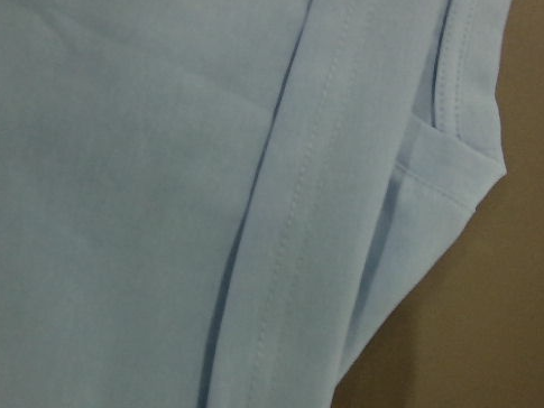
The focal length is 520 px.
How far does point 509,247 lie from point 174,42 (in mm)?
129

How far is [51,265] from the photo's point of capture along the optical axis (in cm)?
13.7

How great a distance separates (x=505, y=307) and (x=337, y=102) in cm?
9.0

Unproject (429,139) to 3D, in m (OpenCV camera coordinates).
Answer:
(0.051, -0.021, 0.169)

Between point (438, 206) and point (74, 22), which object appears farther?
point (438, 206)

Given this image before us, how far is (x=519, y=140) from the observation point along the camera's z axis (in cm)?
18.2

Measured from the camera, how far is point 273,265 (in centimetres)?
15.3

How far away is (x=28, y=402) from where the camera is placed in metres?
0.13

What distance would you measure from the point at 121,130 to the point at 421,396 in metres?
0.12

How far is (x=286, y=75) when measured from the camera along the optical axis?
159 millimetres

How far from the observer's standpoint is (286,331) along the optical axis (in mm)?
153

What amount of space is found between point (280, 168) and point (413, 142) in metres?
0.04

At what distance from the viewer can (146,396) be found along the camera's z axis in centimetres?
14.3

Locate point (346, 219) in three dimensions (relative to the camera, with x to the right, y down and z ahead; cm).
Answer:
(2.3, 0.5, 16.0)

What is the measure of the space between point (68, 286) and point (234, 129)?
0.06 metres

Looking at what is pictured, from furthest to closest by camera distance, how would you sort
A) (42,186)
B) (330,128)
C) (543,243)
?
1. (543,243)
2. (330,128)
3. (42,186)

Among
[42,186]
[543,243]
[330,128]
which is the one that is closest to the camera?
[42,186]

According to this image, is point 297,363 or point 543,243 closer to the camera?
point 297,363

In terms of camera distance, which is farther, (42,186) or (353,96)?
(353,96)

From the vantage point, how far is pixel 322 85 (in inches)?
6.32

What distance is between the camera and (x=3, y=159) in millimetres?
135

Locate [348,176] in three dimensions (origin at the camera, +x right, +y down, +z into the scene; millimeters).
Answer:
(24, -8, 161)

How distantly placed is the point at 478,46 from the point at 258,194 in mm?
92
